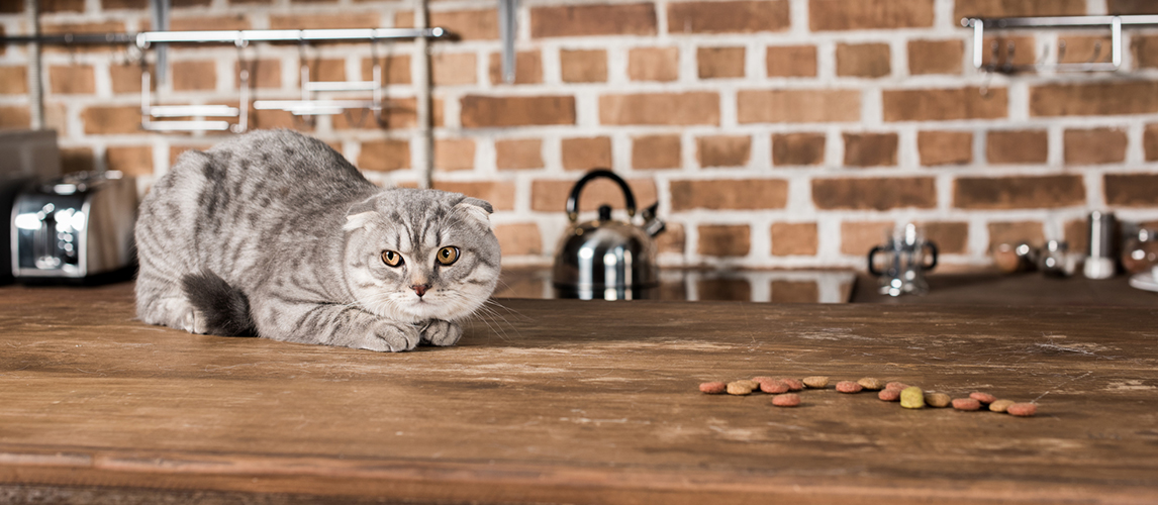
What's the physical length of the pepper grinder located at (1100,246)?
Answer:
Roughly 0.12 m.
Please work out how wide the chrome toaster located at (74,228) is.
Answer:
Roughly 0.18 m.
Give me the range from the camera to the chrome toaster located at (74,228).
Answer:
Roughly 2.05 m.
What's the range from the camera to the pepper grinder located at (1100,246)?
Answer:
Roughly 2.14 m.
